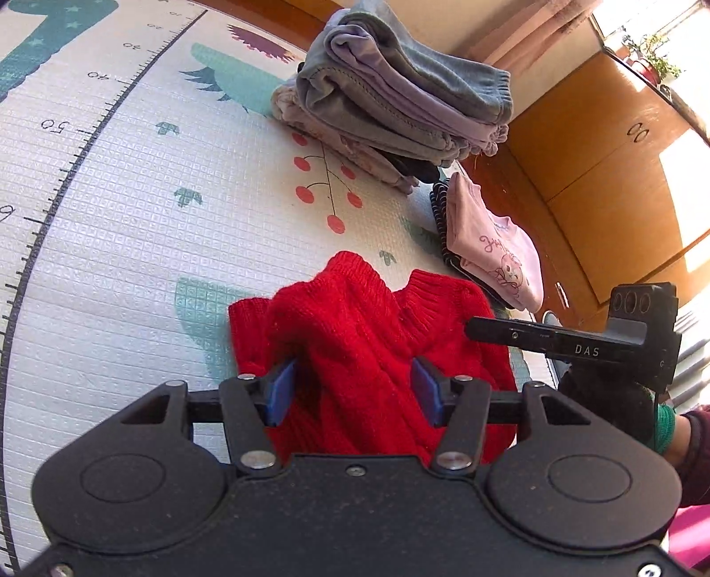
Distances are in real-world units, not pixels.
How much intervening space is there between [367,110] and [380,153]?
3.33 inches

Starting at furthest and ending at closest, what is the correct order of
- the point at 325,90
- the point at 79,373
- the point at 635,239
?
the point at 635,239, the point at 325,90, the point at 79,373

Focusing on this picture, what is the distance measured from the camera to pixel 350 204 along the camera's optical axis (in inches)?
14.83

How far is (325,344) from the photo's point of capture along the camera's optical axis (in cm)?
13.8

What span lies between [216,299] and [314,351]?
0.107m

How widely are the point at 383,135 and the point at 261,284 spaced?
9.02 inches

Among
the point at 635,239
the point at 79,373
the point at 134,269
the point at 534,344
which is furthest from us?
the point at 635,239

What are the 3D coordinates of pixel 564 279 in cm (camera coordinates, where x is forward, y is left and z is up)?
(115.2, -84.3, 2.9)

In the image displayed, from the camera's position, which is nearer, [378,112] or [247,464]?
[247,464]

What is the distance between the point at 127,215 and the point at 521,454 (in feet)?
0.825

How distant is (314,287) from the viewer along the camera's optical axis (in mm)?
146

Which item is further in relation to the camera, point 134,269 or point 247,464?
point 134,269

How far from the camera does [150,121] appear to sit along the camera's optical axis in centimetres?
23.7

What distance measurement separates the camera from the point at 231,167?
0.916 ft

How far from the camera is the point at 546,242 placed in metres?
1.246

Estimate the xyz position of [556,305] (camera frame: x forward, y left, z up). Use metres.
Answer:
(0.909, -0.632, -0.059)

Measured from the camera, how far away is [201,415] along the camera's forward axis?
0.086 metres

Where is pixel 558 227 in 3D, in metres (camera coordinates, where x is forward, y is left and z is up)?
(1.210, -0.864, 0.253)

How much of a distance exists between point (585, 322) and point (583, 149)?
774 millimetres

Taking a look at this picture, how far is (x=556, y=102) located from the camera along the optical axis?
49.43 inches

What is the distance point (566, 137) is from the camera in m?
1.209

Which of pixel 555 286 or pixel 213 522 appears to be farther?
pixel 555 286

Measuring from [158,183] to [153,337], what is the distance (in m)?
0.128
